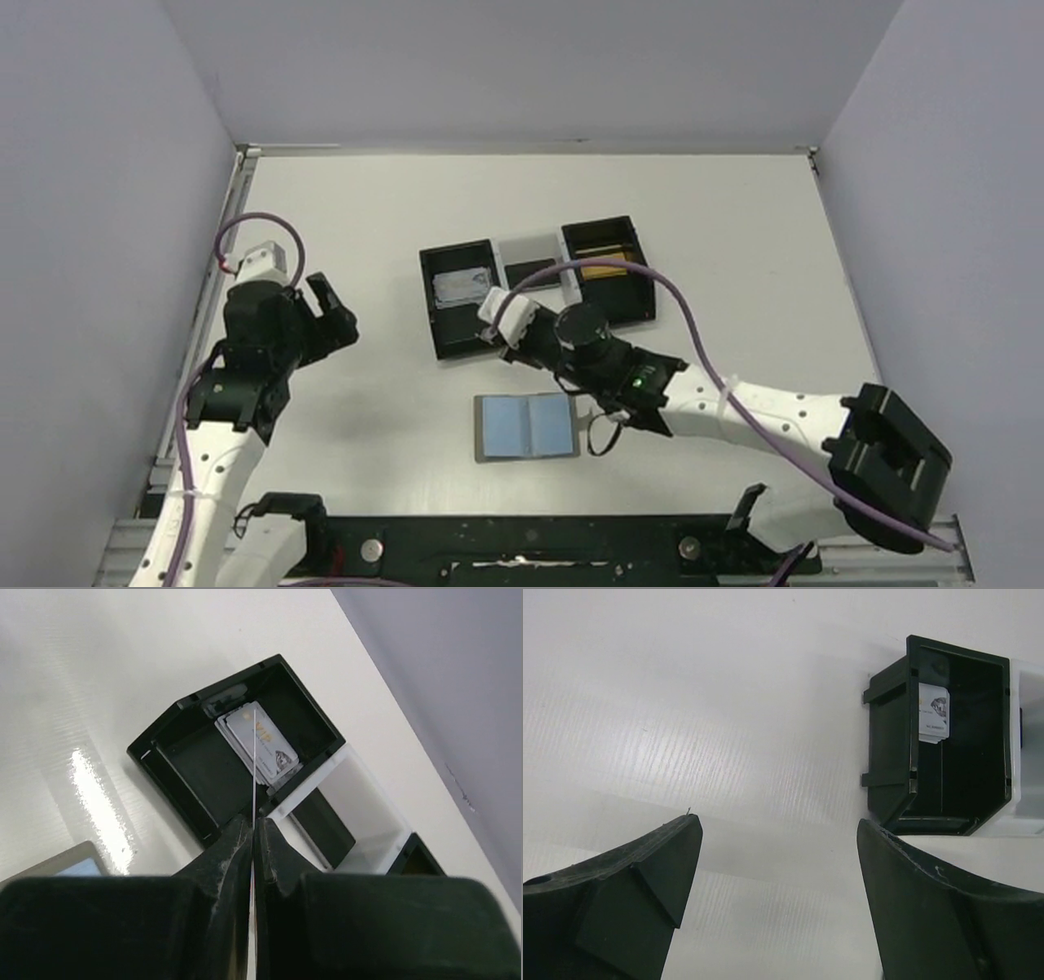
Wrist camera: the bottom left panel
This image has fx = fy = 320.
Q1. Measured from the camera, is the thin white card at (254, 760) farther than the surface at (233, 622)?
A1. No.

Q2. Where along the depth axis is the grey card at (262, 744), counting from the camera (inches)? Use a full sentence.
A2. Looking through the camera, the grey card at (262, 744) is about 14.6 in away.

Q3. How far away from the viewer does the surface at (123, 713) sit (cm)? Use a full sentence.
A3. The range from the camera to the surface at (123, 713) is 31.4 cm.

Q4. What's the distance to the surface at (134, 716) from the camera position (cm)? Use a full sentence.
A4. The distance between the lens and the surface at (134, 716) is 31.9 cm.

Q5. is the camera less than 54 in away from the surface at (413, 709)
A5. Yes.

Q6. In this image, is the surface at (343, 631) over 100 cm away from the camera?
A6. No.

